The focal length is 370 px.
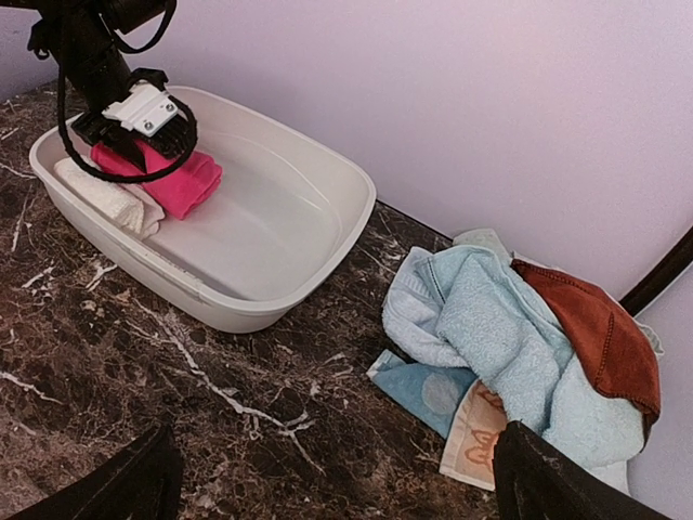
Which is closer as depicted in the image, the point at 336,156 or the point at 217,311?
the point at 217,311

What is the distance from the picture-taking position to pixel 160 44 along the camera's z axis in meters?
0.543

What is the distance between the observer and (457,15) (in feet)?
1.276

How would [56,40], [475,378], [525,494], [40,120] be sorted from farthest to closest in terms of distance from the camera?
[40,120]
[475,378]
[56,40]
[525,494]

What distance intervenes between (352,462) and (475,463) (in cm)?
12.3

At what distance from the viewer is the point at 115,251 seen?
0.289m

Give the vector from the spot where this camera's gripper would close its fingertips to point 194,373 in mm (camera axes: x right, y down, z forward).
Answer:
(-121, 43, 196)

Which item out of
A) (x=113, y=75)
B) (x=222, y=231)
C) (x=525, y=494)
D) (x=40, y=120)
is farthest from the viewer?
(x=40, y=120)

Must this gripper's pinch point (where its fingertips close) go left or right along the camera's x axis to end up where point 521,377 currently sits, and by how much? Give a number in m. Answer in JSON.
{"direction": "right", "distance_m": 0.150}

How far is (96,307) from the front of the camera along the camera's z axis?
0.293 meters

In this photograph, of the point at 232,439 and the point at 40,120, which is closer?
the point at 232,439

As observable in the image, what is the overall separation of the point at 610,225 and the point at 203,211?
58.8cm

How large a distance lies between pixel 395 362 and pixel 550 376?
0.152m

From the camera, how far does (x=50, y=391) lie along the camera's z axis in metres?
0.225

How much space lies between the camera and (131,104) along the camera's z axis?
27.8 centimetres

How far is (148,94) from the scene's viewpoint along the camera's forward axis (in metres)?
0.284

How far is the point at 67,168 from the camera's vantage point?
1.031ft

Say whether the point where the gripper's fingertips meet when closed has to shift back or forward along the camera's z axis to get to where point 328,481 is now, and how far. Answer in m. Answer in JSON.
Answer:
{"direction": "forward", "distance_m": 0.168}

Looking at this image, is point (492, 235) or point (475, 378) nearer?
point (475, 378)

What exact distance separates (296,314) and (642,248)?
557 millimetres

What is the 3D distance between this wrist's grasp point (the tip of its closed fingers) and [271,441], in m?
0.208

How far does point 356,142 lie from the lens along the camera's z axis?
54.8 centimetres

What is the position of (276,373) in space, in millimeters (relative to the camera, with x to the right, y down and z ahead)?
(-53, 100, 316)

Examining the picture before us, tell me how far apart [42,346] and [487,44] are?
593 millimetres

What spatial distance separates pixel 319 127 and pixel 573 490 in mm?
563

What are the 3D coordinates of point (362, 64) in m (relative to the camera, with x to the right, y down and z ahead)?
(0.036, -0.276, 0.473)

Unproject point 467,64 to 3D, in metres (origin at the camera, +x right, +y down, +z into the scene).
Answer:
(0.173, -0.260, 0.425)
